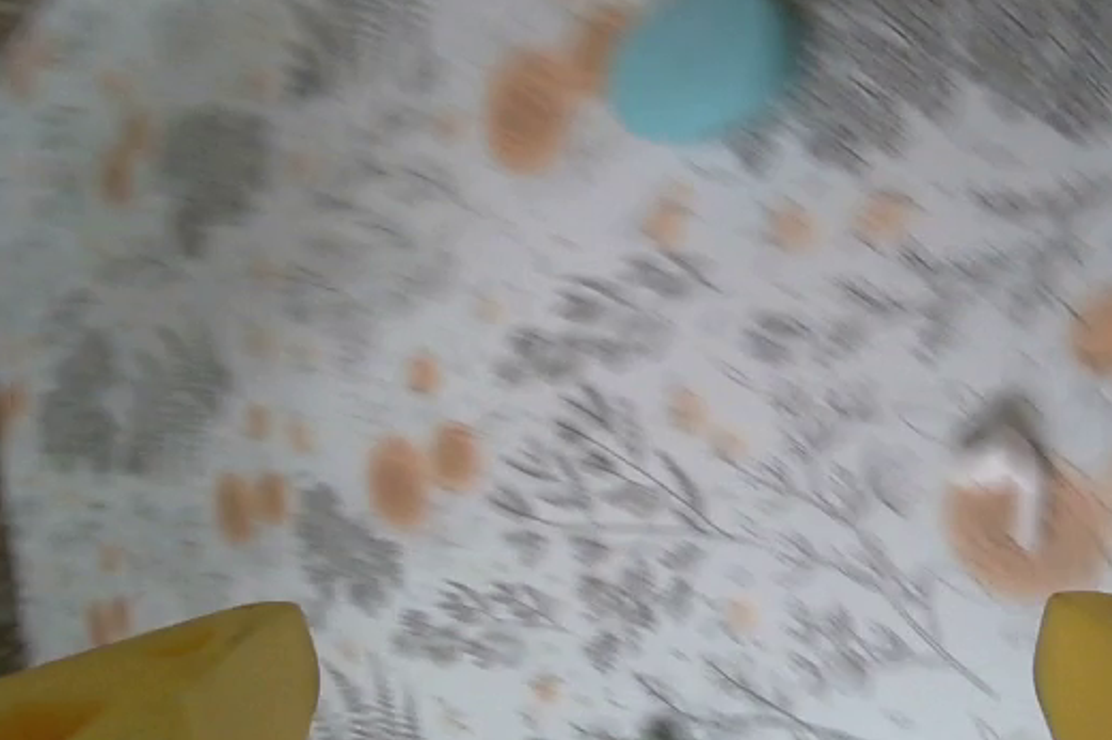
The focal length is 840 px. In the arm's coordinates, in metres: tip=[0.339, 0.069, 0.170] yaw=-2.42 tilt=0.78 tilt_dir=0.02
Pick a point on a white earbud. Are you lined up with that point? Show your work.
White earbud: pixel (1008, 459)
Spot straight below the gripper: (1025, 466)
Offset right in the image ≈ -0.004 m
Offset up in the image ≈ 0.002 m
Image right, in the arm's axes = (cos(yaw), sin(yaw)) = (cos(-2.42), sin(-2.42)) = (-0.751, -0.661)
Image up, in the arm's axes = (-sin(yaw), cos(yaw)) = (0.661, -0.751)
Move = offset right · image right + offset up · image up = -0.004 · (-0.751, -0.661) + 0.002 · (0.661, -0.751) = (0.004, 0.001) m
Goal = tip + move = (0.339, 0.069) + (0.004, 0.001) = (0.343, 0.070) m
Length of the move = √(0.004² + 0.001²) = 0.004 m
Lined up (within 0.02 m)? 0.004 < 0.02, so yes
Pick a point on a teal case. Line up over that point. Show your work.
Teal case: pixel (703, 54)
Spot straight below the gripper: (1025, 466)
Offset right in the image ≈ -0.075 m
Offset up in the image ≈ 0.116 m
Image right, in the arm's axes = (cos(yaw), sin(yaw)) = (cos(-2.42), sin(-2.42)) = (-0.751, -0.661)
Image up, in the arm's axes = (-sin(yaw), cos(yaw)) = (0.661, -0.751)
Move = offset right · image right + offset up · image up = -0.075 · (-0.751, -0.661) + 0.116 · (0.661, -0.751) = (0.133, -0.038) m
Goal = tip + move = (0.339, 0.069) + (0.133, -0.038) = (0.472, 0.031) m
Length of the move = √(0.133² + (-0.038)²) = 0.138 m
Already lined up (within 0.02 m)? 0.138 ≥ 0.02, so no
